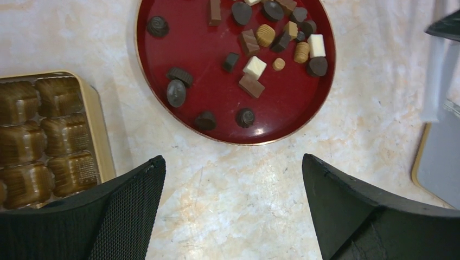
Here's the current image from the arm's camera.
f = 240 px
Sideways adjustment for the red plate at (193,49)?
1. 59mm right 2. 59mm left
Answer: 2.
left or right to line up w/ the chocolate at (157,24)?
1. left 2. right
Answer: 1.
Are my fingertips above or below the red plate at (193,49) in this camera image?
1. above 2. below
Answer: 2.
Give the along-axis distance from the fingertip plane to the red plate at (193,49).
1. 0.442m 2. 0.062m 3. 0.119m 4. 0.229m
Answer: 4.
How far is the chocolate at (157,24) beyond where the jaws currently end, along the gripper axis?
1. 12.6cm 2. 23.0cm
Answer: 2.
